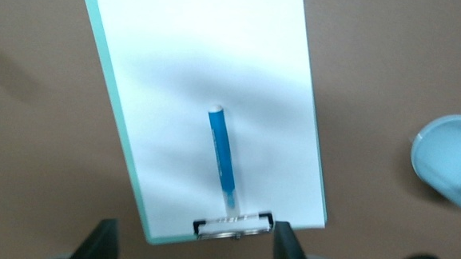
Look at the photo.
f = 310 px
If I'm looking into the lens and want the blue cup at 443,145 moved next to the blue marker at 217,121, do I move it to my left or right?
right
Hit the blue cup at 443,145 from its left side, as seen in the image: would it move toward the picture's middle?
no
